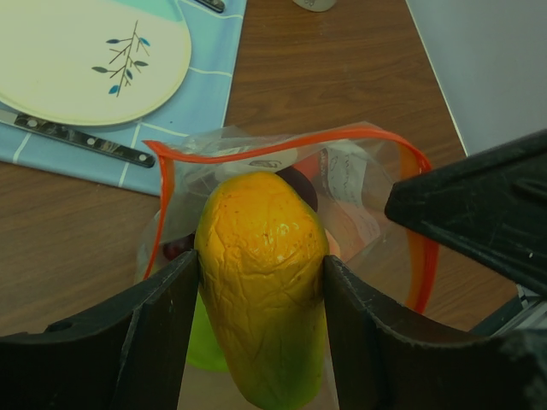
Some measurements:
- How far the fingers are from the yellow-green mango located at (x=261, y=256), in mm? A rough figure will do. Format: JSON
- {"answer_mm": 22}
